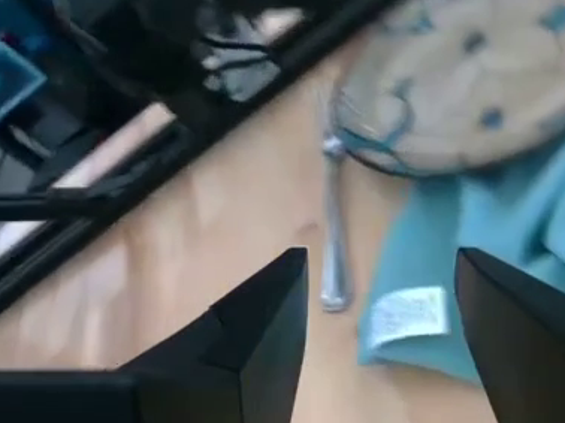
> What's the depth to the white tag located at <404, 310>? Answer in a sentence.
The white tag located at <404, 310> lies at roughly 224 millimeters from the camera.
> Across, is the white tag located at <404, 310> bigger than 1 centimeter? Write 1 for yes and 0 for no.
1
